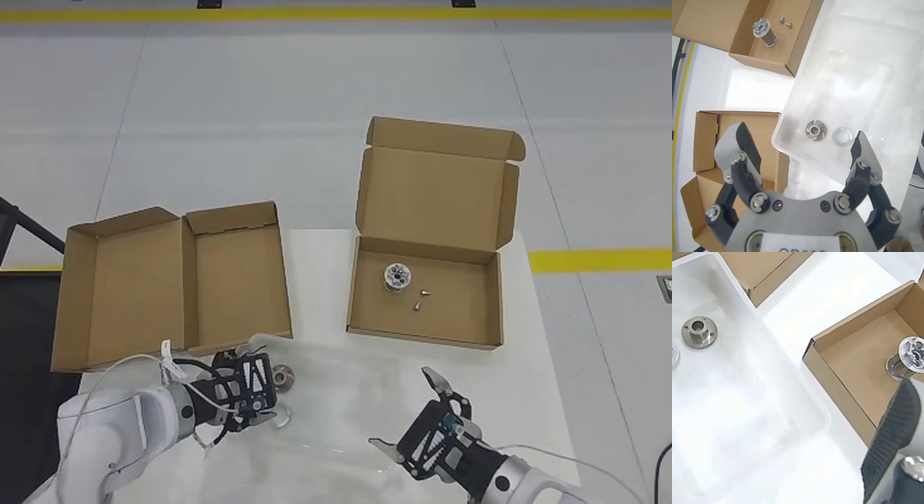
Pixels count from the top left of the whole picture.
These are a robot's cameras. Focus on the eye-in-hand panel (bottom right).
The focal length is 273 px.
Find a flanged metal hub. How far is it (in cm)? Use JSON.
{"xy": [700, 333], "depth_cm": 41.2}
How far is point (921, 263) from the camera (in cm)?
122.4
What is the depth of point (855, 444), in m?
0.398
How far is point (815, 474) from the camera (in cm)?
37.9
